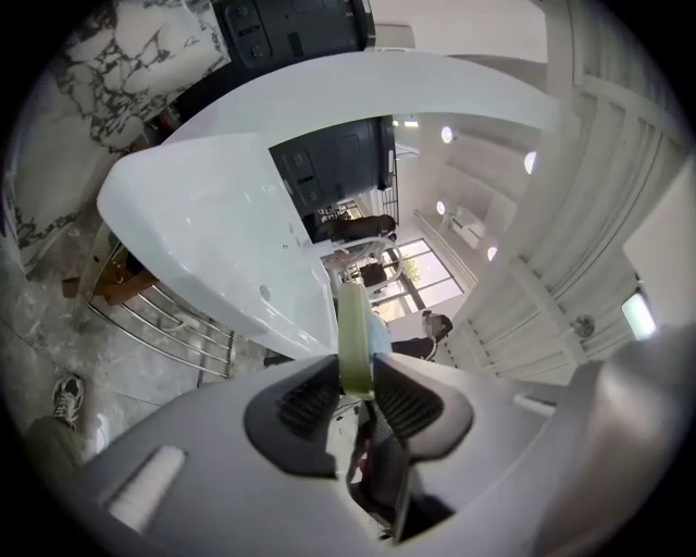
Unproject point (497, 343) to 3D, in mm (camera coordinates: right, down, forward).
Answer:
(2624, 1166, 2228)

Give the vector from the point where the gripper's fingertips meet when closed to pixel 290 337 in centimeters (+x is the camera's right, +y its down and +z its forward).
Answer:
(-11.9, 5.9, 17.8)

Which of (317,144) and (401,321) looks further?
(401,321)

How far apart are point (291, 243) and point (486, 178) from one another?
5823 millimetres

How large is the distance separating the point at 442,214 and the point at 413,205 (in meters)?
1.27

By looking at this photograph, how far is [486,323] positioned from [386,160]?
3257 mm

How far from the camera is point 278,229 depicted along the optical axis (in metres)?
0.47

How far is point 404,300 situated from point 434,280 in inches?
56.77

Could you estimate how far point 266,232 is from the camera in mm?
462

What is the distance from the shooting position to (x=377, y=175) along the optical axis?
0.86 m

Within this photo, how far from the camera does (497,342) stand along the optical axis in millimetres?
2224

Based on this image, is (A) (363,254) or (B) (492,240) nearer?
(A) (363,254)

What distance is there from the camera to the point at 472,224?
4.58 m

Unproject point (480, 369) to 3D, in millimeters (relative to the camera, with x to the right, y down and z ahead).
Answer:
(2604, 1836, 2530)

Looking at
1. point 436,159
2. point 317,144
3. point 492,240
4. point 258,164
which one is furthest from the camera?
point 436,159

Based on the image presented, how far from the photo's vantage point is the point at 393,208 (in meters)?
6.50

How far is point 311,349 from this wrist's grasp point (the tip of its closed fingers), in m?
0.29

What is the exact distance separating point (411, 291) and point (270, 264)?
5719mm

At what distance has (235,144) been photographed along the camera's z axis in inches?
10.83

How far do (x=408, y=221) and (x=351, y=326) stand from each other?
7954mm

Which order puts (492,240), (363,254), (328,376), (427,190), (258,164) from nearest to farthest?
(328,376) < (258,164) < (363,254) < (492,240) < (427,190)

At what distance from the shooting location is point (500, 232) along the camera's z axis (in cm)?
366.6

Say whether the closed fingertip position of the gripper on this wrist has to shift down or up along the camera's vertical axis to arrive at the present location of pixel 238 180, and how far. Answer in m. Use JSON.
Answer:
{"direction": "up", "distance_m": 0.290}

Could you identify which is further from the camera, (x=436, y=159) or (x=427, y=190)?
(x=427, y=190)

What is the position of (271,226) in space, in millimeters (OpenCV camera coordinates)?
(-239, -155, 458)

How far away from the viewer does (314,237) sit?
4.510 ft

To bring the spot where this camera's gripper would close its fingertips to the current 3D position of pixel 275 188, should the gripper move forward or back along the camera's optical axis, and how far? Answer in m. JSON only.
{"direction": "forward", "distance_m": 0.345}
